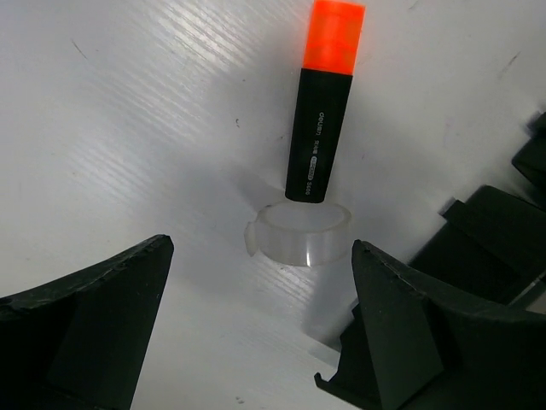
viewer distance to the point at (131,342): 11.2 centimeters
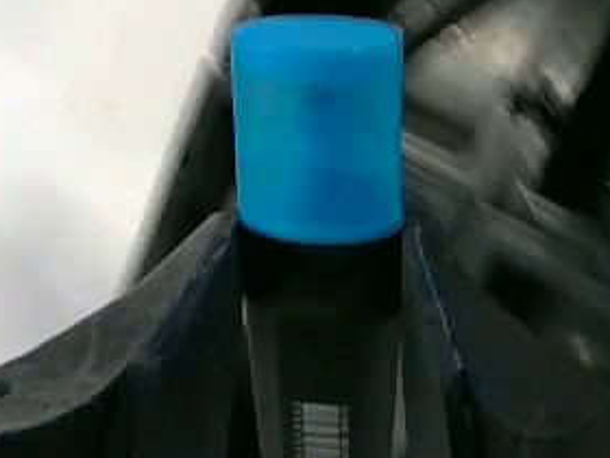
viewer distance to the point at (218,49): 41.6 centimeters
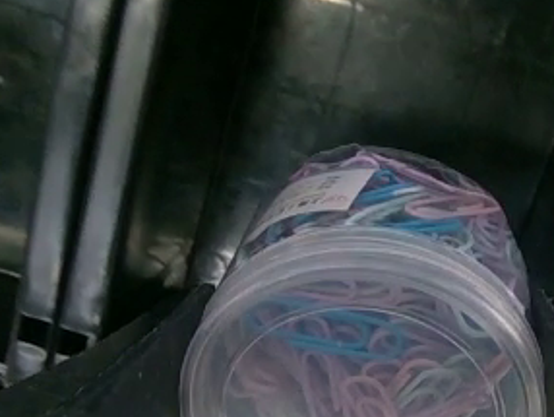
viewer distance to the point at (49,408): 9.2 centimeters
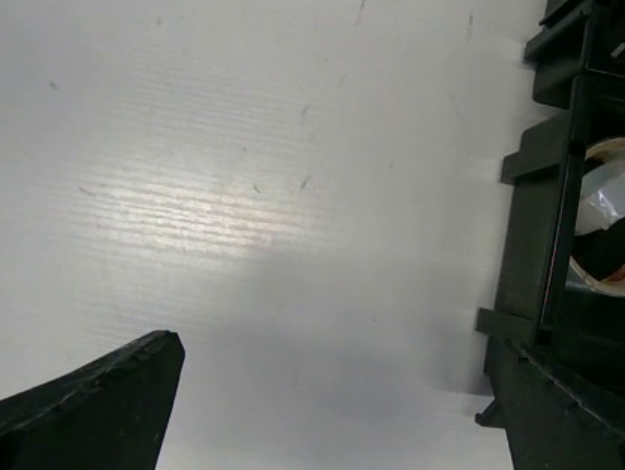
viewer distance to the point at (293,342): 32.9 centimeters
